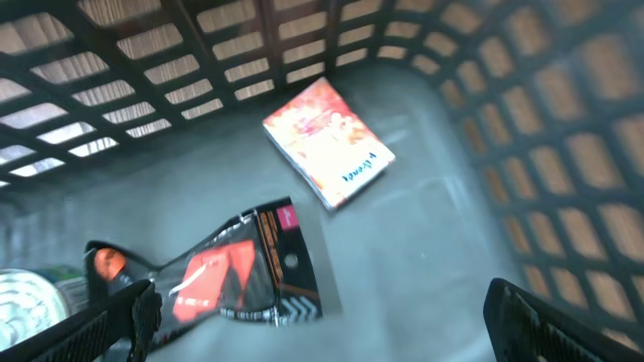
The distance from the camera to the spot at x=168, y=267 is 21.5 cm.
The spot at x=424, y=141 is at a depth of 24.0 cm.
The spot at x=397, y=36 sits 20.6 cm from the camera.
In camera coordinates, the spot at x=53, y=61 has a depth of 13.7 cm.
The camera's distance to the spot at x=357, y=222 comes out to 23.3 cm.
